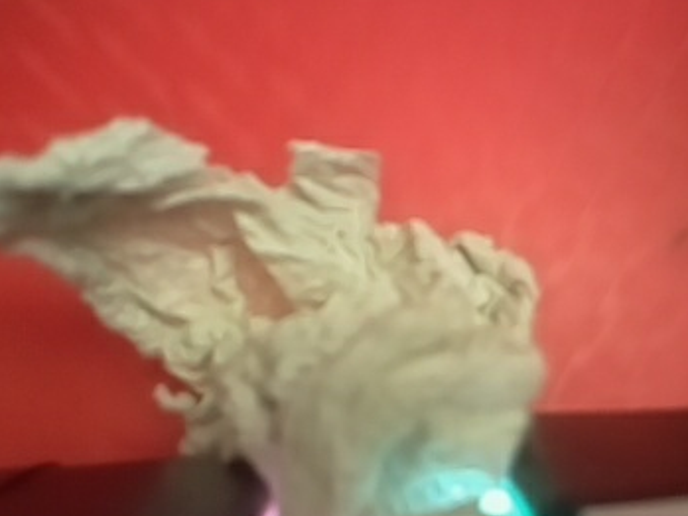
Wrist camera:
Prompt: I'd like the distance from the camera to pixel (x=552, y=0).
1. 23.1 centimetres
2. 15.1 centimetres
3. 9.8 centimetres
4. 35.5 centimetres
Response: 3

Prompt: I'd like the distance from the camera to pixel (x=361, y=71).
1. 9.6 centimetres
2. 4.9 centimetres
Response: 1

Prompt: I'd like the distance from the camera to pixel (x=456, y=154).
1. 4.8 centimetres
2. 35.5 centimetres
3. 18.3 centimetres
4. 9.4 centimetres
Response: 4

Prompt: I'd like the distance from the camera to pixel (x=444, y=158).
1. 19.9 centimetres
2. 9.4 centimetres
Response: 2

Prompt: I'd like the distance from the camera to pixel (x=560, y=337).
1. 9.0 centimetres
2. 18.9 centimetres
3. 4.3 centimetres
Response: 1

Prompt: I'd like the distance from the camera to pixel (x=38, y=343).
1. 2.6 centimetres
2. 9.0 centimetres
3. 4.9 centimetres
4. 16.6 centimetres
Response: 2

